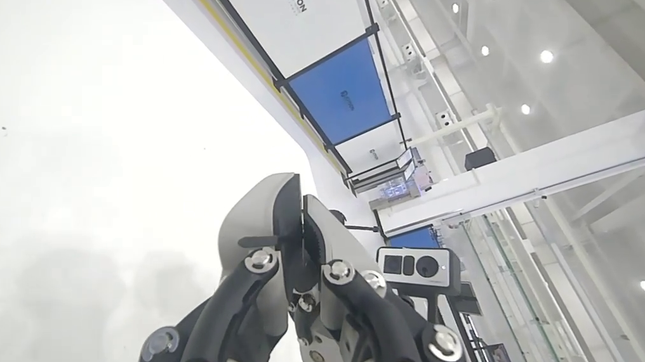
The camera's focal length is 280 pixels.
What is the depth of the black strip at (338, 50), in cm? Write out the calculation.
Actual size ≈ 87.0 cm
Edge pixels: (289, 82), (377, 26)
Size in pixels = sqrt((377 - 289)^2 + (82 - 26)^2) = 104 px
Distance from the camera = focal length * actual size / size in pixels = 280 * 87.0 / 104 = 234.2 cm
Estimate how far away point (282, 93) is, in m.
2.788
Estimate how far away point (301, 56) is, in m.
2.461
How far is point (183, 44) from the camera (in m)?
0.408
